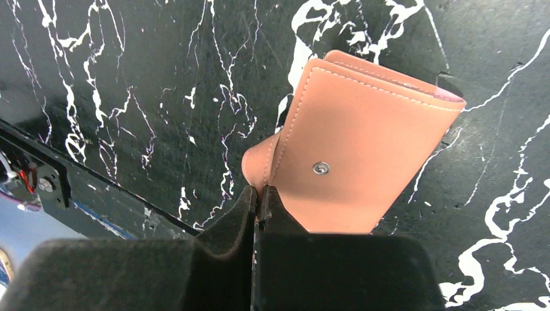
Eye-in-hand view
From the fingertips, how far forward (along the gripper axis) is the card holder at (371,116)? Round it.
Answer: 2 centimetres
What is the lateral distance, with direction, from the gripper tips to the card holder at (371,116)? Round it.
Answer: 5 centimetres right
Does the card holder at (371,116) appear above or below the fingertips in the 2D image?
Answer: above
